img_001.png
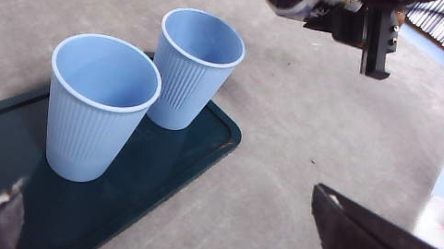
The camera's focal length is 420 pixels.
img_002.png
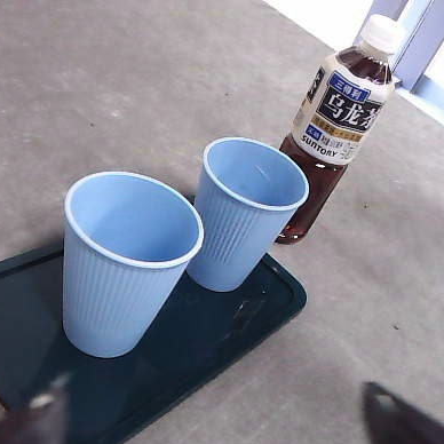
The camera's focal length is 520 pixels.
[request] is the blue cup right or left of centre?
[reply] Left.
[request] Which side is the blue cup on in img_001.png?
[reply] Left.
